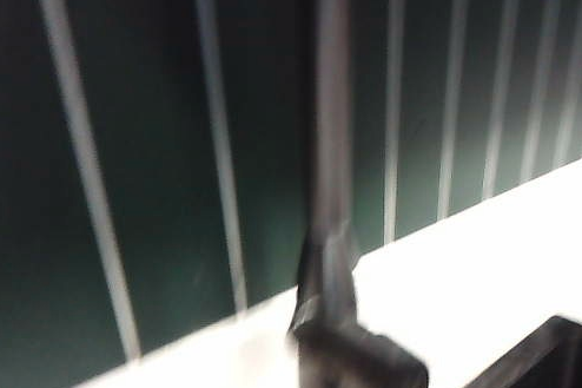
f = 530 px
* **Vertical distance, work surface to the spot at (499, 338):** 0.000 metres.
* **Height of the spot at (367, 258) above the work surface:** 0.057 metres.
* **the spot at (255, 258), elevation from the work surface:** 0.100 metres.
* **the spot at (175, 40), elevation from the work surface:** 0.241 metres.
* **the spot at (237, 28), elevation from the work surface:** 0.245 metres.
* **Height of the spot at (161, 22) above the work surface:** 0.250 metres.
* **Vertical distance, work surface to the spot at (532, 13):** 0.239 metres.
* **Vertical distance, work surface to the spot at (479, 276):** 0.000 metres.
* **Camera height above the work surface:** 0.270 metres.
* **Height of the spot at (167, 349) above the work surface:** 0.060 metres.
